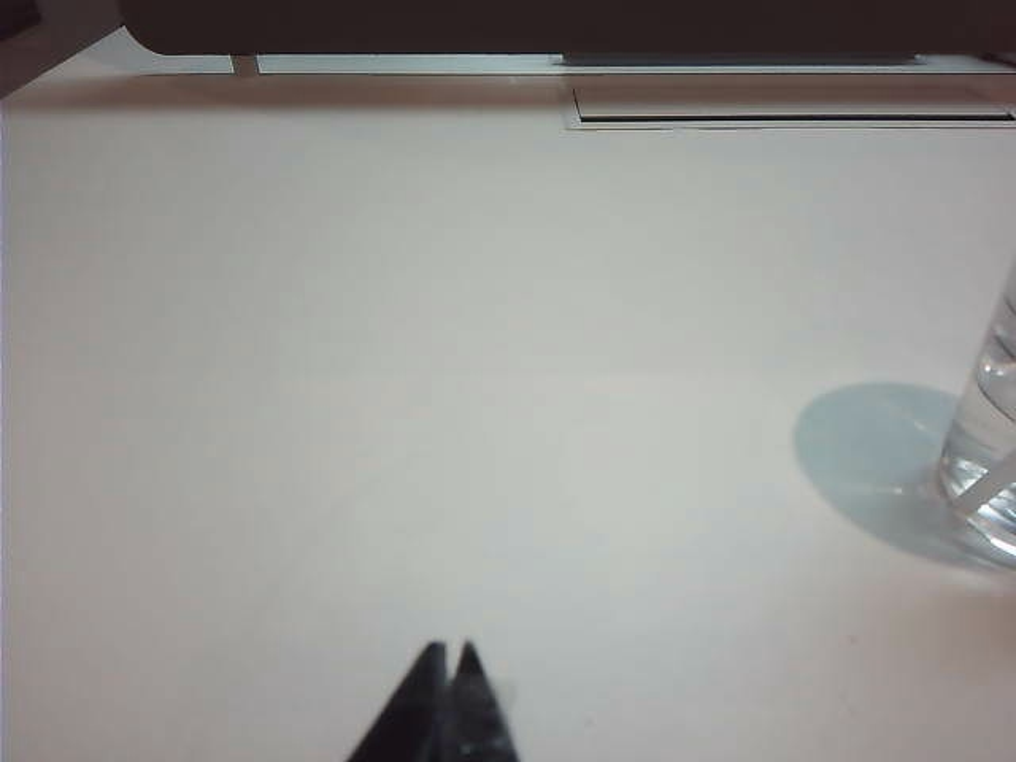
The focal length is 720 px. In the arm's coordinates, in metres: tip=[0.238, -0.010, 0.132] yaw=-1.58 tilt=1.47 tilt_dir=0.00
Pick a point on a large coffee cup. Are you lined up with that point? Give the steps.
Large coffee cup: pixel (988, 461)
Going straight down, the gripper lands: below the picture
Offset right in the picture ≈ 0.169 m
Offset up in the picture ≈ 0.138 m
Picture right, in the arm's axes = (cos(yaw), sin(yaw)) = (cos(-1.58), sin(-1.58)) = (-0.009, -1.000)
Picture up, in the arm's axes = (-sin(yaw), cos(yaw)) = (1.000, -0.009)
Move = offset right * picture right + offset up * picture up = 0.169 * (-0.009, -1.000) + 0.138 * (1.000, -0.009) = (0.136, -0.170) m
Target = tip + move = (0.238, -0.010) + (0.136, -0.170) = (0.374, -0.180) m
Length of the move = sqrt(0.136^2 + (-0.170)^2) = 0.218 m
Lined up (within 0.02 m)? 0.218 >= 0.02, so no
